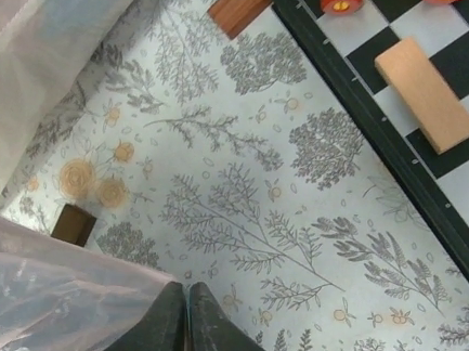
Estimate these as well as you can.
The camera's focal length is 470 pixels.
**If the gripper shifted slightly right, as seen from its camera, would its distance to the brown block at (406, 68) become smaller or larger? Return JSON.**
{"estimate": "smaller"}

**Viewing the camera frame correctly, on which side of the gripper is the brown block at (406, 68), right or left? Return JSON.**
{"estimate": "right"}

